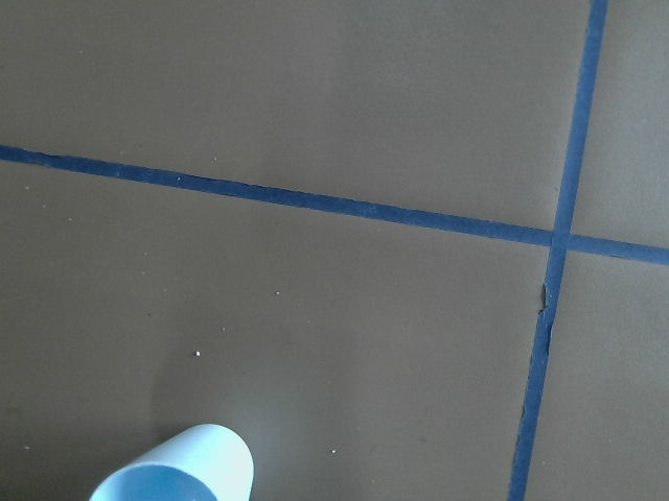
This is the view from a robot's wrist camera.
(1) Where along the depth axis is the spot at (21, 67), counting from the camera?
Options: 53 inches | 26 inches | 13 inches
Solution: 13 inches
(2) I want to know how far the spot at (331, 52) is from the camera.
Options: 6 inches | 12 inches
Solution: 12 inches
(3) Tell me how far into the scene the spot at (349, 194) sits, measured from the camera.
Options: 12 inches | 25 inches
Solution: 12 inches
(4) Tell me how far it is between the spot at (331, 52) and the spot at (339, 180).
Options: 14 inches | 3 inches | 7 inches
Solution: 3 inches
